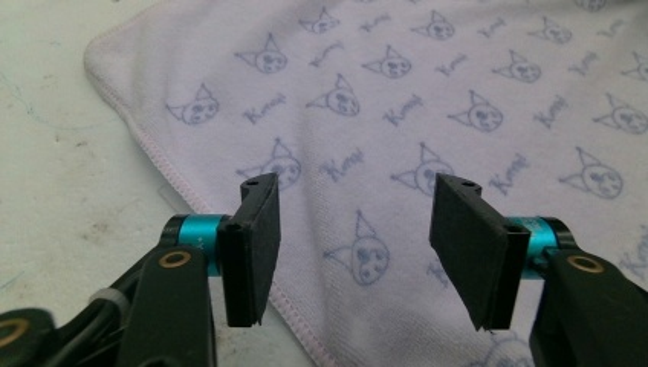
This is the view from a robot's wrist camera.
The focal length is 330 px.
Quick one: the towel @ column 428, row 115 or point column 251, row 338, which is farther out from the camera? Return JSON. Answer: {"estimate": "towel @ column 428, row 115"}
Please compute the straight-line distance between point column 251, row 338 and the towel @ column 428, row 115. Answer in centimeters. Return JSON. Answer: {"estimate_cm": 14.0}
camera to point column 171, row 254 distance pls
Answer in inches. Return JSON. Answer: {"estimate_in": 2.7}
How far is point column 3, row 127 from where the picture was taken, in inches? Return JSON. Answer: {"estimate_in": 6.8}
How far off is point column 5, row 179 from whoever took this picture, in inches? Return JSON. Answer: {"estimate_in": 6.1}
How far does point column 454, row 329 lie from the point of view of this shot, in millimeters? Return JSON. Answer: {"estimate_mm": 122}
